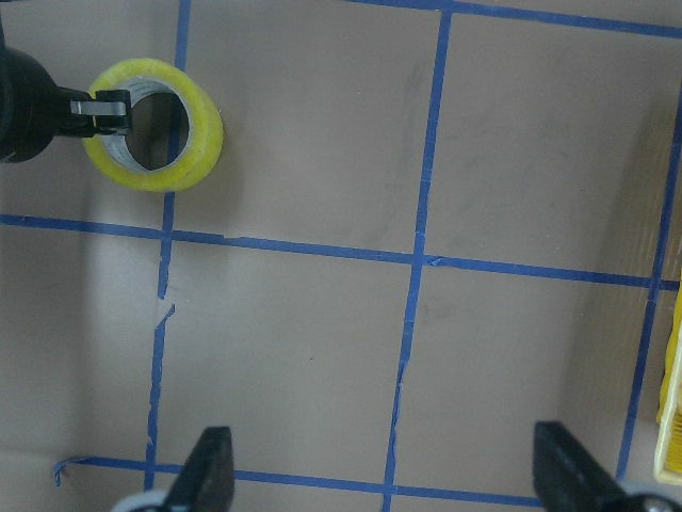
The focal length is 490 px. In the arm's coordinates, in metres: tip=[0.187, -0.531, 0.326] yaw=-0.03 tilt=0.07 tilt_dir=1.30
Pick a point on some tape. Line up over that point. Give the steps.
Tape: at (145, 77)
Going straight down, the gripper lands at: (353, 303)
Error right in the image ≈ -0.175 m
Error up in the image ≈ 0.205 m
Image right, in the arm's axes = (cos(yaw), sin(yaw)) = (cos(-0.03), sin(-0.03)) = (1.000, -0.030)
Image up, in the arm's axes = (-sin(yaw), cos(yaw)) = (0.030, 1.000)
Move = error right * image right + error up * image up = -0.175 * (1.000, -0.030) + 0.205 * (0.030, 1.000) = (-0.169, 0.210) m
Goal = tip + move = (0.187, -0.531) + (-0.169, 0.210) = (0.018, -0.321) m
Length of the move = sqrt((-0.169)^2 + 0.210^2) = 0.270 m
Lined up before the move (within 0.02 m)? 0.270 >= 0.02, so no
